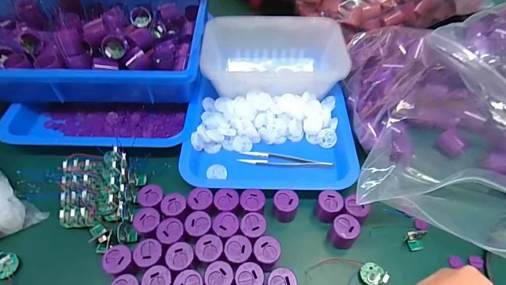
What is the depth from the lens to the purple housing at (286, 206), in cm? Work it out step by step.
Edge pixels: (286, 189), (286, 222)
Physical size parallel to the image plane ≈ 3.9 cm
Apparent size = 222 - 189 = 33 px
Focal length ≈ 310 px
Distance from the camera = focal length · physical size / apparent size = 310 · 3.9 / 33 = 36.6 cm
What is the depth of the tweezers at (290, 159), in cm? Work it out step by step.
Edge pixels: (237, 159), (333, 164)
Physical size parallel to the image plane ≈ 12.8 cm
Apparent size = √((333 - 237)² + (164 - 159)²) = 96 px
Distance from the camera = focal length · physical size / apparent size = 310 · 12.8 / 96 = 41.3 cm
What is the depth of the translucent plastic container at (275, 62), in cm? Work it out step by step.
Edge pixels: (199, 59), (351, 61)
Physical size parallel to the image plane ≈ 24.2 cm
Apparent size = √((351 - 199)² + (61 - 59)²) = 152 px
Distance from the camera = focal length · physical size / apparent size = 310 · 24.2 / 152 = 49.4 cm
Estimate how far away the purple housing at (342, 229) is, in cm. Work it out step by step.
Edge pixels: (344, 213), (344, 249)
Physical size parallel to the image plane ≈ 4.0 cm
Apparent size = 249 - 213 = 36 px
Distance from the camera = focal length · physical size / apparent size = 310 · 4.0 / 36 = 34.4 cm
